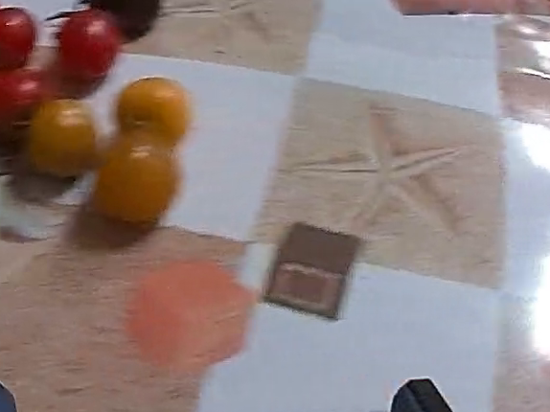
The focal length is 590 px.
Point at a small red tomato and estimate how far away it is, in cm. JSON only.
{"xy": [90, 38], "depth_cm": 17.2}
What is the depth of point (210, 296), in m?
0.14
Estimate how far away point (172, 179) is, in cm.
14.4
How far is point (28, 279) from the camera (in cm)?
14.8
